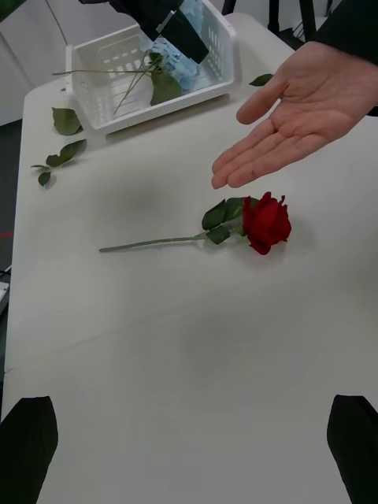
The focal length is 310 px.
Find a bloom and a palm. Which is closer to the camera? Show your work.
Bloom: at (265, 223), depth: about 41.9 cm
Palm: at (319, 95), depth: about 27.6 cm
Depths: 27.6 < 41.9
Answer: palm
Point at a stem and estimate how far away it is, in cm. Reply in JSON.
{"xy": [202, 235], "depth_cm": 49.9}
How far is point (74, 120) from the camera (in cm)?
76.4
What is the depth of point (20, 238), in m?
0.592
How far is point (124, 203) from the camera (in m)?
0.581
